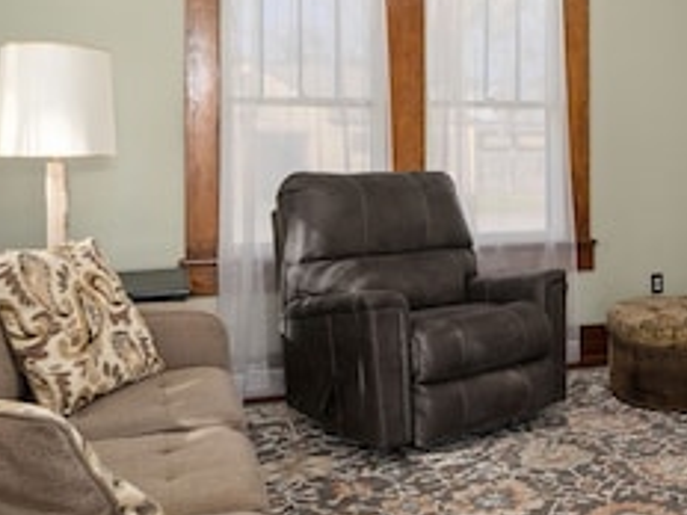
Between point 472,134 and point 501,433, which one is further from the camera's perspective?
point 472,134

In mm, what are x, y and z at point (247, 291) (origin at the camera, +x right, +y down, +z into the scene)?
(-408, 140, 4521)

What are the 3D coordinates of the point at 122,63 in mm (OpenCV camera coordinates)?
(-957, -891, 4411)

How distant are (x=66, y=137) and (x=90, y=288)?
32.6 inches

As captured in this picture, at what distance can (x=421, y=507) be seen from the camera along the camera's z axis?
10.0ft

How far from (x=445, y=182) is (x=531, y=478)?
151 centimetres

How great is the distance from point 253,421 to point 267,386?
39cm

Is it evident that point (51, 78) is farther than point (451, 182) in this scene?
No

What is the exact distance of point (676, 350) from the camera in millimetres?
3754

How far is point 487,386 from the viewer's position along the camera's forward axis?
140 inches

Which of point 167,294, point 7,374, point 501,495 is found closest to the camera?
point 7,374

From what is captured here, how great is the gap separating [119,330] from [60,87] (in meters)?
1.06

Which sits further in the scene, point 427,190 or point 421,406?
point 427,190

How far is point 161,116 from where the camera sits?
4.46 m

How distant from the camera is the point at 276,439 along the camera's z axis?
3.92 meters

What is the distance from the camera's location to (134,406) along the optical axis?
262 cm

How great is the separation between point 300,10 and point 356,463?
7.08ft

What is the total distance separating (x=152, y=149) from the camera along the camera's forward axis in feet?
14.7

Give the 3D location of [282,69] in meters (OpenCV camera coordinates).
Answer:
(-0.27, -0.90, 4.49)

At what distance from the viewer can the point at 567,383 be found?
4.14 m

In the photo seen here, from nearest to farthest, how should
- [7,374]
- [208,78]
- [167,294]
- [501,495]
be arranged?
[7,374], [501,495], [167,294], [208,78]

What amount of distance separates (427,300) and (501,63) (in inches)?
57.8

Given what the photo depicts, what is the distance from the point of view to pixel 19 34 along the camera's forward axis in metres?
4.34
